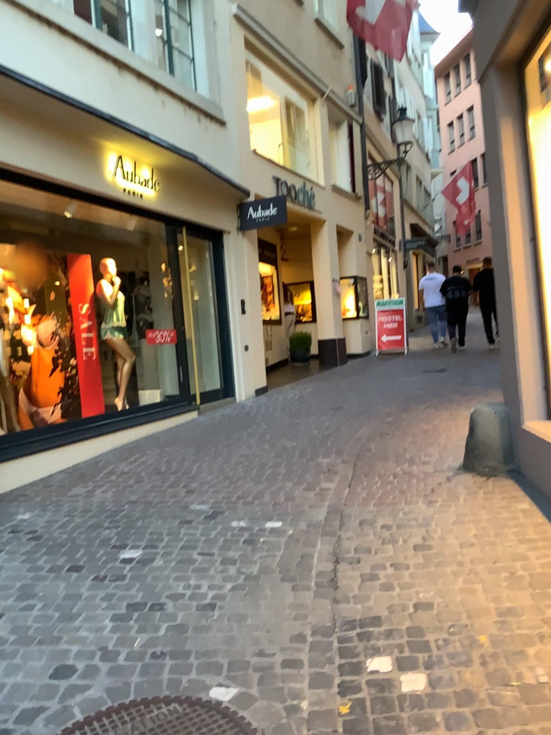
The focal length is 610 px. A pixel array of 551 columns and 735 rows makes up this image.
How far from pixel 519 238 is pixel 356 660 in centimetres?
270

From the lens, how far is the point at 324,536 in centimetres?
341

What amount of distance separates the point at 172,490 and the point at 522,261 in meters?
2.84

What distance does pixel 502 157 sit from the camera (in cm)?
383

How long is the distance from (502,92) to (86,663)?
3.79 meters

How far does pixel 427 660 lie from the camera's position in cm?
217

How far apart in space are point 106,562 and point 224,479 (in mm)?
1571

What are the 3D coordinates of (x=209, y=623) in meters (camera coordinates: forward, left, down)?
(2.55, 0.27, 1.10)

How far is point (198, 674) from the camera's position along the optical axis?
7.23 feet

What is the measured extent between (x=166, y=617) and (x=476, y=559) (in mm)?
1464

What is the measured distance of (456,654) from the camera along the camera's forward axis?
7.15 feet

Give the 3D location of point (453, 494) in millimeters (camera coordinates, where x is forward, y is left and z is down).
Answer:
(3885, -1137, 853)

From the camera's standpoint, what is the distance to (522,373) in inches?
151

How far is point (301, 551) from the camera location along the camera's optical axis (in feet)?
10.6

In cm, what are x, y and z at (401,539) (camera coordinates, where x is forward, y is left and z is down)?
(327, -68, 96)

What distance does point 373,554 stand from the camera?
312 cm

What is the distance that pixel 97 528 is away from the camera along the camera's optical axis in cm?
372
